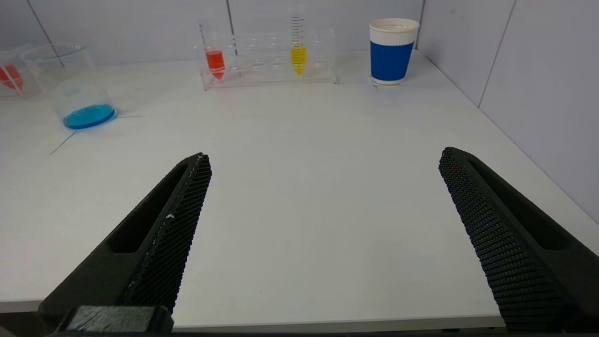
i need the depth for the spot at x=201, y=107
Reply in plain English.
The depth is 48.7cm.
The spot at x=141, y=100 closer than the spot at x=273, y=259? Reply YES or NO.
NO
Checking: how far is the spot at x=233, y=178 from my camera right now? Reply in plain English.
About 34.5cm from the camera.
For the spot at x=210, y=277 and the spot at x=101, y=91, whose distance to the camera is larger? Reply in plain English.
the spot at x=101, y=91
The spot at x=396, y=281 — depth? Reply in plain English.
Estimated at 23.7cm.
